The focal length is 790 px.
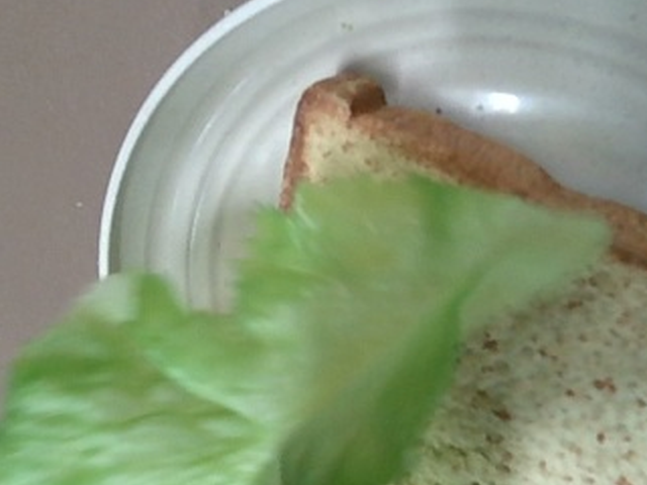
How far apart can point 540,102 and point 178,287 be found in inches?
4.24

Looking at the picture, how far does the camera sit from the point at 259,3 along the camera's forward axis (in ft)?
0.512

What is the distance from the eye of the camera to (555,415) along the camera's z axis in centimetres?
17.1

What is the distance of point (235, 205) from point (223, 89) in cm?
3.0

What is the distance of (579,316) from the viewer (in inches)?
6.25

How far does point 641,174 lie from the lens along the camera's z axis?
0.151 metres

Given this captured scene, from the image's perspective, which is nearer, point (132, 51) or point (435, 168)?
point (435, 168)

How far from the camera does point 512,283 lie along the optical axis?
151 mm

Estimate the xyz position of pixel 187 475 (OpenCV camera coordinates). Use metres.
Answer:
(-0.028, 0.048, 0.160)

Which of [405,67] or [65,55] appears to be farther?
[65,55]

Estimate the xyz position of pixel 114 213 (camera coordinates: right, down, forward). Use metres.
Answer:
(-0.051, -0.007, 0.196)

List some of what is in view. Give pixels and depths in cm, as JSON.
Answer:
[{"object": "plate", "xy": [516, 39], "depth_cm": 15.0}, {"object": "bread slice", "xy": [595, 421], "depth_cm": 16.7}, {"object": "lettuce", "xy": [294, 360], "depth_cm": 15.5}]

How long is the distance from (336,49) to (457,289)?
58 mm

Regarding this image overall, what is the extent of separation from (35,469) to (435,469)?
0.093 metres

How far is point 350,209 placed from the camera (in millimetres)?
164

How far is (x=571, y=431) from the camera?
0.170 meters

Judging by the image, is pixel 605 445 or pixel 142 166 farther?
pixel 142 166

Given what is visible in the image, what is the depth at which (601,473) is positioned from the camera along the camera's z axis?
0.171m
